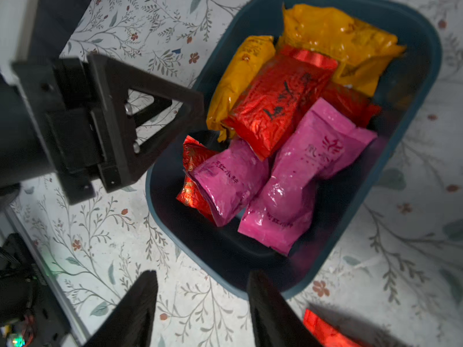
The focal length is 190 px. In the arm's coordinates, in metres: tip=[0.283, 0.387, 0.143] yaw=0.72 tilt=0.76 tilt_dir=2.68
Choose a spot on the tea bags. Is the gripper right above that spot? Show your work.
Tea bags: at (274, 108)
Where the gripper would land: (244, 247)
Error right in the image ≈ 0.039 m
Error up in the image ≈ 0.112 m
Image right, in the arm's axes = (cos(yaw), sin(yaw)) = (cos(0.72), sin(0.72)) = (0.752, 0.659)
Image up, in the arm's axes = (-sin(yaw), cos(yaw)) = (-0.659, 0.752)
Move = error right · image right + error up · image up = 0.039 · (0.752, 0.659) + 0.112 · (-0.659, 0.752) = (-0.044, 0.110) m
New position = tip + move = (0.283, 0.387) + (-0.044, 0.110) = (0.239, 0.497) m
Distance to move = √((-0.044)² + 0.110²) = 0.118 m
Lined up (within 0.02 m)? 0.118 ≥ 0.02, so no
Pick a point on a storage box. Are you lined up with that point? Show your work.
Storage box: at (434, 57)
Where the gripper would land: (244, 247)
Error right in the image ≈ 0.143 m
Error up in the image ≈ 0.130 m
Image right, in the arm's axes = (cos(yaw), sin(yaw)) = (cos(0.72), sin(0.72)) = (0.752, 0.659)
Image up, in the arm's axes = (-sin(yaw), cos(yaw)) = (-0.659, 0.752)
Move = error right · image right + error up · image up = 0.143 · (0.752, 0.659) + 0.130 · (-0.659, 0.752) = (0.022, 0.192) m
New position = tip + move = (0.283, 0.387) + (0.022, 0.192) = (0.305, 0.579) m
Distance to move = √(0.022² + 0.192²) = 0.193 m
Lined up (within 0.02 m)? 0.193 ≥ 0.02, so no
